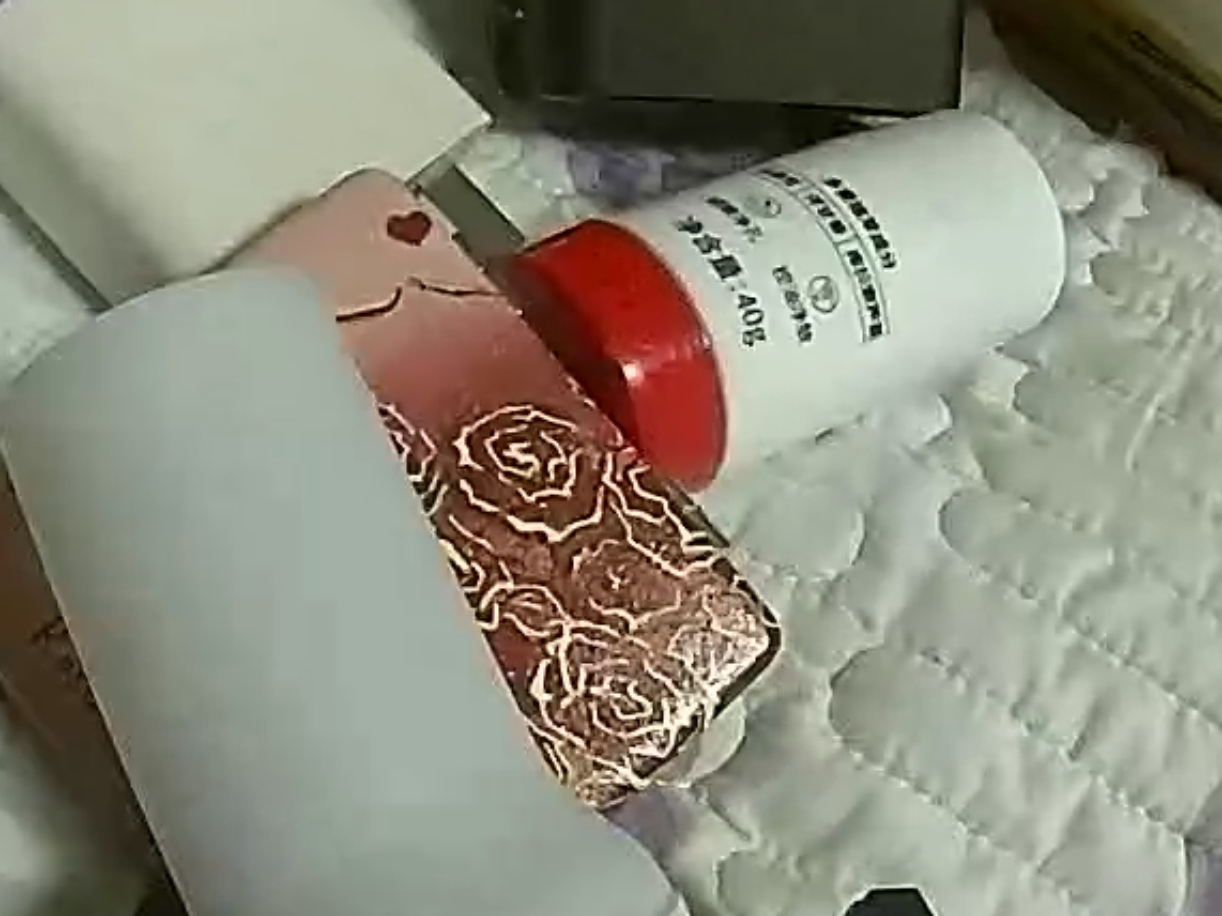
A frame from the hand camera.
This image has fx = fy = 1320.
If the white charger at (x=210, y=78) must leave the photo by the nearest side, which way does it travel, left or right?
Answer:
left
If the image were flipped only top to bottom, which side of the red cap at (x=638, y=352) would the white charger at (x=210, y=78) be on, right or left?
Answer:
left
